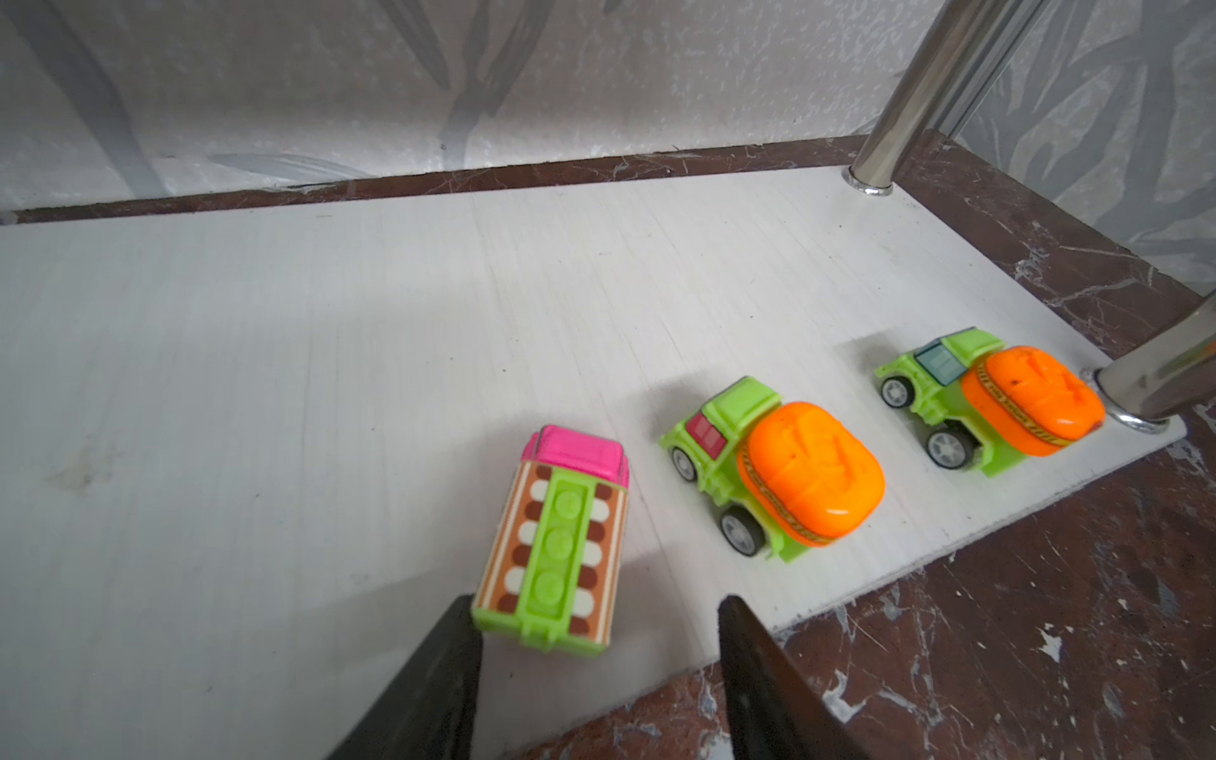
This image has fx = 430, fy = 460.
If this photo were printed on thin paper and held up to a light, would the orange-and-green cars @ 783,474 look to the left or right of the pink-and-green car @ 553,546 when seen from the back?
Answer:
left
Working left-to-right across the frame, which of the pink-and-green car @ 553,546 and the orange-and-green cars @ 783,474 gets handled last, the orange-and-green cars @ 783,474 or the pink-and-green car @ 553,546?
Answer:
the orange-and-green cars
